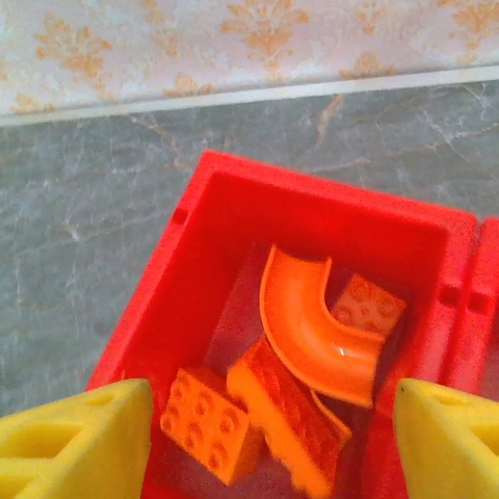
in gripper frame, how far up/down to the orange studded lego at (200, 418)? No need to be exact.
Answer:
Down by 0.07 meters
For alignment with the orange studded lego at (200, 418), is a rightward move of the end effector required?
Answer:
No
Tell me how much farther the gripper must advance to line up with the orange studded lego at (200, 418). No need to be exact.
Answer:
0.06 meters
